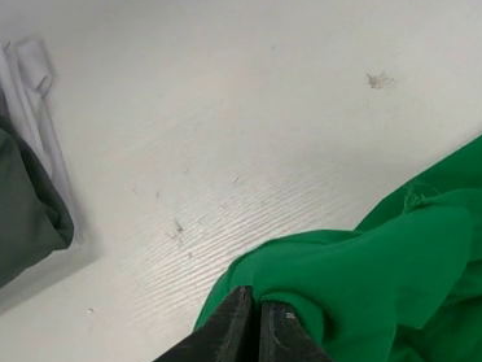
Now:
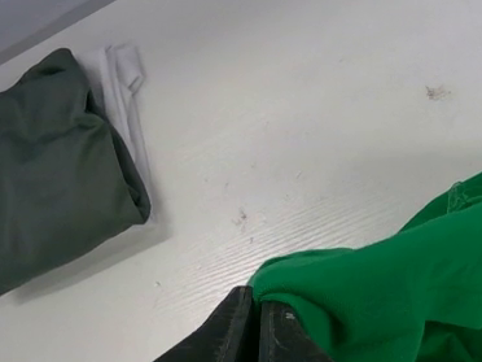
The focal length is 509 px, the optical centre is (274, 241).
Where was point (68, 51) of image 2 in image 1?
out of view
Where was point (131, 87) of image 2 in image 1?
[39, 89]
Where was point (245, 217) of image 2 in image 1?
[181, 229]
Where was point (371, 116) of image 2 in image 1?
[310, 109]
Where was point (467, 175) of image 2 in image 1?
[416, 170]
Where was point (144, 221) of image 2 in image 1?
[67, 245]
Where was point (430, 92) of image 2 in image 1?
[372, 80]
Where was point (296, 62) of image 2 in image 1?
[224, 52]
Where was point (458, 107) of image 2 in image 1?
[402, 95]
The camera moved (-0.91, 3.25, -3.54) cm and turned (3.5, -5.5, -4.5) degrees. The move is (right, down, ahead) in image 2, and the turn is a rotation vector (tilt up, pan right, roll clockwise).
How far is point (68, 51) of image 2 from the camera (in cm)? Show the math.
Match in image 1: out of view, so can't triangulate
Estimated depth ≈ 45.9 cm
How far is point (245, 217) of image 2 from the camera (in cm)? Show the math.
Match in image 1: (181, 229)
Lens distortion: small
Corrected for the turn = (181, 229) rotated by (-3.5, 5.5, 4.5) degrees = (231, 255)
Parallax in y = 255 − 217 = 38 px
Pixels from centre = 255 − 241 = 14 px
Depth = (focal length × move down − pixels from centre × move ahead) ÷ parallax = (509 × 3.25 − 14 × (-3.54)) ÷ 38 = (1654.25 − (-49.56)) ÷ 38 = 1703.81 ÷ 38 = 44.8 cm
